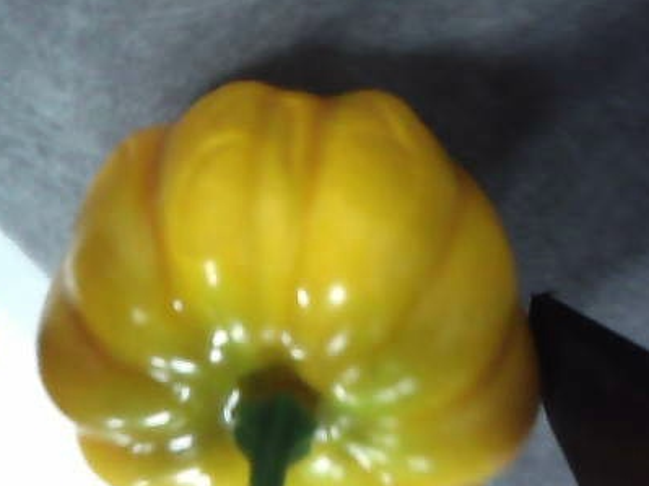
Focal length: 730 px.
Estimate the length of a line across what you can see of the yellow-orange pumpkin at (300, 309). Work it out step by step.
True span ≈ 7.2 cm
Endpoints: (44, 309), (521, 309)
Span in pixels = 521 - 44 = 477 px
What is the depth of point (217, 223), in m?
0.101
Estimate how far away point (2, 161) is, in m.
0.164
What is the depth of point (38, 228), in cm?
16.8
